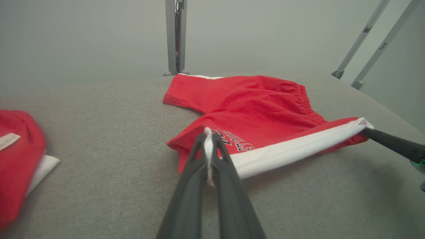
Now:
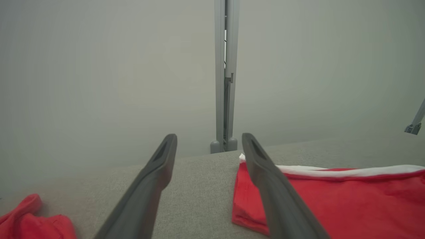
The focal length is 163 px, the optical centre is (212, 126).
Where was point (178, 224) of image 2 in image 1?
[124, 114]
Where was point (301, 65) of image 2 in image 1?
[252, 0]
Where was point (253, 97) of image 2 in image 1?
[205, 29]
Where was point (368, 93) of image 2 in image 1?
[308, 38]
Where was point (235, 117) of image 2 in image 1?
[187, 49]
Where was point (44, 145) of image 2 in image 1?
out of view
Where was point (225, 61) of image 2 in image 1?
out of view
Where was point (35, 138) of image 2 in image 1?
out of view
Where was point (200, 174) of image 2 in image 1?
[145, 87]
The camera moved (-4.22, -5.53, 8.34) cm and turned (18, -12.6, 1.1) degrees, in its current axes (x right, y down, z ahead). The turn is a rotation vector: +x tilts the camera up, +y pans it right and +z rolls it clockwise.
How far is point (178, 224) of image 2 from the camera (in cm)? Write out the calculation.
Match in image 1: (124, 114)
Lens distortion: small
Corrected for the turn = (124, 114) rotated by (-18, 12.6, -1.1) degrees = (165, 166)
Shift in y = 166 - 224 = -58 px
Pixels from centre = 166 - 126 = 40 px
Depth = (focal length * move down - pixels from centre * move ahead) / shift = (163 * (-5.53) - 40 * 8.34) / (-58) = (-901.39 - 333.6) / (-58) = -1234.99 / (-58) = 21.3 cm
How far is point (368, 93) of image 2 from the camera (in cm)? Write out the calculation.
Match in image 1: (308, 38)
Lens distortion: too large to triangulate
Depth ~ 67.9 cm
